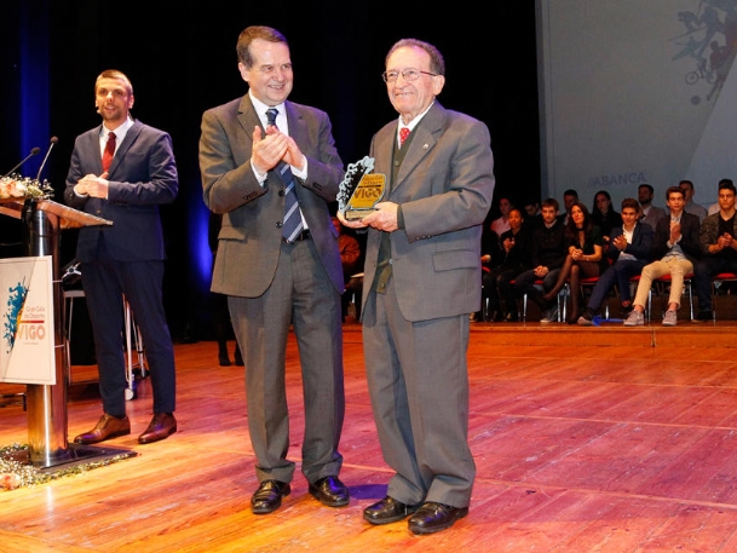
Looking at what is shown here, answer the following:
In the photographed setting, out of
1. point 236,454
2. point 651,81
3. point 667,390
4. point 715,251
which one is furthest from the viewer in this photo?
point 651,81

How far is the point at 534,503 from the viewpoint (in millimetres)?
2529

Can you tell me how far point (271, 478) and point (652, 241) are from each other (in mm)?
5852

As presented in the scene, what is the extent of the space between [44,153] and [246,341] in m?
5.65

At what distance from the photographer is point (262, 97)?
2.65 meters

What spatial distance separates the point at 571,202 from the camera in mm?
8895

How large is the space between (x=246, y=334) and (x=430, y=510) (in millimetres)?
829

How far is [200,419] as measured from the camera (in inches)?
168

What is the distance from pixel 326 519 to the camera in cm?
246

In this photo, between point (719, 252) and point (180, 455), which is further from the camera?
point (719, 252)

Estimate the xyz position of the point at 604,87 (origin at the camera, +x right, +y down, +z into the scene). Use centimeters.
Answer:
(278, -222, 958)

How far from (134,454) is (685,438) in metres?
2.29

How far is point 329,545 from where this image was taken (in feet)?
7.28

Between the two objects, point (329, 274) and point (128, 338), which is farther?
point (128, 338)

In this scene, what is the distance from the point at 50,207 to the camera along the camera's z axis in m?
3.26

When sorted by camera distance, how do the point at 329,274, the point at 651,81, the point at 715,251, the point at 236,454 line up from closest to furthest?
the point at 329,274
the point at 236,454
the point at 715,251
the point at 651,81

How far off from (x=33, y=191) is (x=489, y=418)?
2307mm

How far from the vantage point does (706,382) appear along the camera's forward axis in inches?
191

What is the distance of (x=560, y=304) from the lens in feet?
27.9

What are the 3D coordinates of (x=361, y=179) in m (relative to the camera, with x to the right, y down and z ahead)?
(-0.02, -0.28, 2.36)

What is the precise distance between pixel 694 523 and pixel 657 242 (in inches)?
220

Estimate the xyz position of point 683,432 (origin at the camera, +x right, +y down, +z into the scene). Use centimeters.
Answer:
(135, 67, 348)

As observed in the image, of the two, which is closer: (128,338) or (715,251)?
(128,338)
